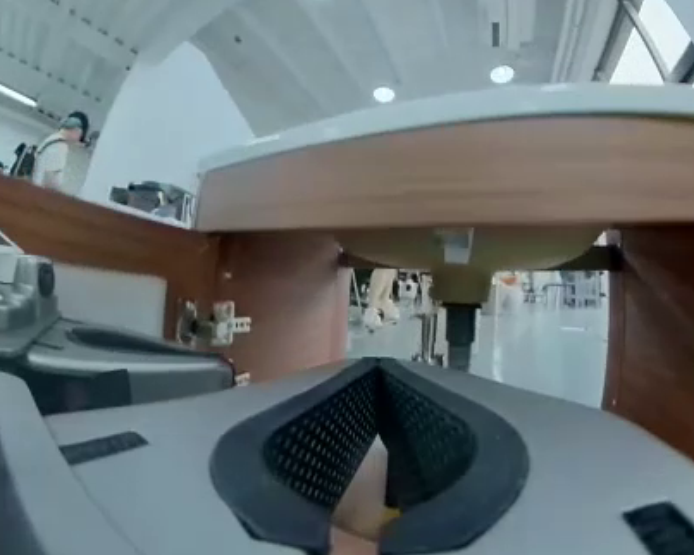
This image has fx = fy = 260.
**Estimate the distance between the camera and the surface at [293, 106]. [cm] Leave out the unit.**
713

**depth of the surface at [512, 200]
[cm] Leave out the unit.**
13

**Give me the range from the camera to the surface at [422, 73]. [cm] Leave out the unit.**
500

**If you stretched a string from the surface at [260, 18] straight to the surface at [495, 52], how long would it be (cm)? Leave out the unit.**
523

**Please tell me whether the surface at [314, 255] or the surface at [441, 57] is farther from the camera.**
surface at [441, 57]

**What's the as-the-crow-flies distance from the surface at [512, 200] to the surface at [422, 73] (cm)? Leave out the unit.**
711

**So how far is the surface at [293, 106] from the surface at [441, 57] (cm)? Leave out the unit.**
477

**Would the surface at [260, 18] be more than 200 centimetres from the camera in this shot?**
yes

